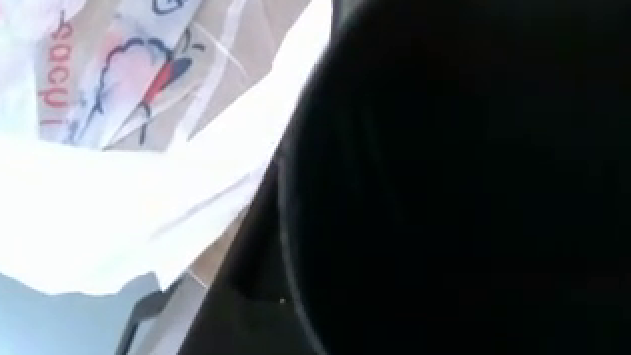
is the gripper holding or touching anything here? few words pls Can't tell, no clear grip visible
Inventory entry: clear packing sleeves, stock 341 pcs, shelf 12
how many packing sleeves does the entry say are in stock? The entry lists 341 pcs in stock.
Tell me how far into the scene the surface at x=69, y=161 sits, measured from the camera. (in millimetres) The depth is 259 millimetres.
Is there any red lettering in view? Yes, there's some red lettering near the top left.
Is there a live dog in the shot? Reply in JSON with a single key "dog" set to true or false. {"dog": false}
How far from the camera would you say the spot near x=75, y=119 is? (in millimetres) Its depth is about 369 millimetres.
